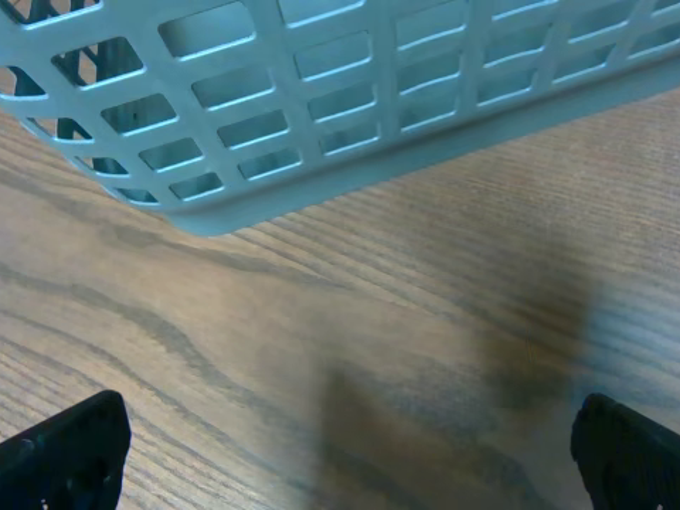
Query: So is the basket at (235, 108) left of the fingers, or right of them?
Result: left
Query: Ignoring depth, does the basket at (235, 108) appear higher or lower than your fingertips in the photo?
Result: higher
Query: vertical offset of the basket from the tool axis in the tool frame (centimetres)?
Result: 4.8 up
